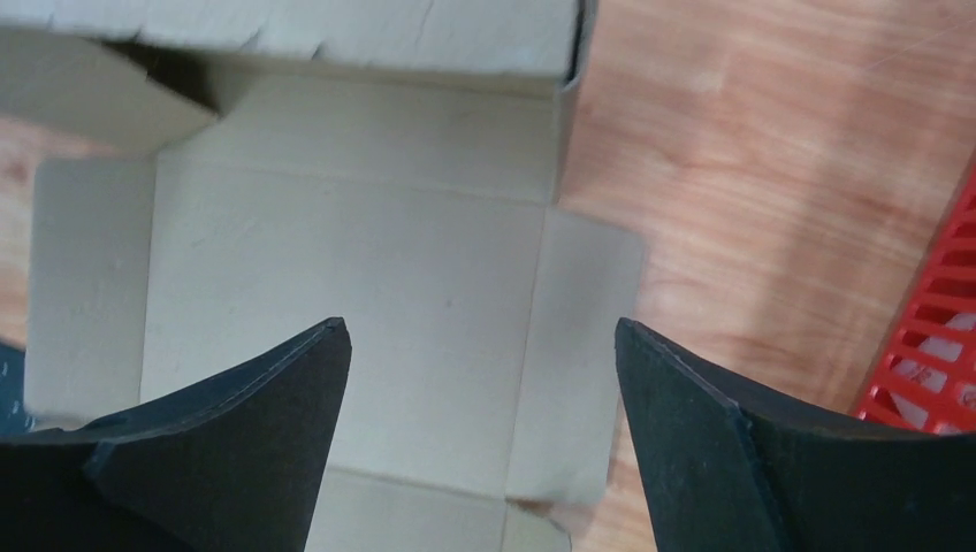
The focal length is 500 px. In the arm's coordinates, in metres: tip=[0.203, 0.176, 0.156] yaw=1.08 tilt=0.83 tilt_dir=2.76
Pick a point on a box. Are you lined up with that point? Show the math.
Box: pixel (347, 265)
Going straight down, the gripper lands at: (505, 291)
Gap right in the picture ≈ -0.098 m
Gap up in the picture ≈ 0.016 m
Picture right, in the arm's axes = (cos(yaw), sin(yaw)) = (cos(1.08), sin(1.08)) = (0.471, 0.882)
Picture up, in the arm's axes = (-sin(yaw), cos(yaw)) = (-0.882, 0.471)
Move = gap right × picture right + gap up × picture up = -0.098 × (0.471, 0.882) + 0.016 × (-0.882, 0.471) = (-0.060, -0.079) m
Target = tip + move = (0.203, 0.176) + (-0.060, -0.079) = (0.143, 0.097) m
Length of the move = √((-0.060)² + (-0.079)²) = 0.099 m
Lined up (within 0.02 m)? 0.099 ≥ 0.02, so no
